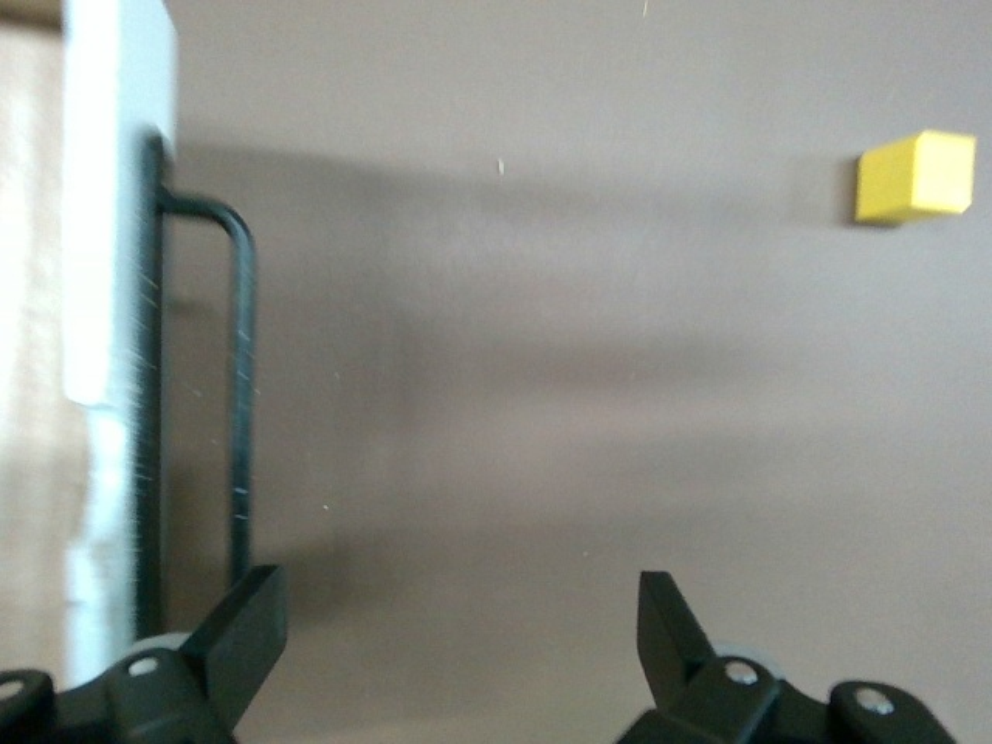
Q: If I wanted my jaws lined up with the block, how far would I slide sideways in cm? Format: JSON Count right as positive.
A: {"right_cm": 29.2}
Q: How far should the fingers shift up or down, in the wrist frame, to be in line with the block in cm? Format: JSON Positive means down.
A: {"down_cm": -17.7}
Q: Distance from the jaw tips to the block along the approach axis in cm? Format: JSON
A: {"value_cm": 25.5}
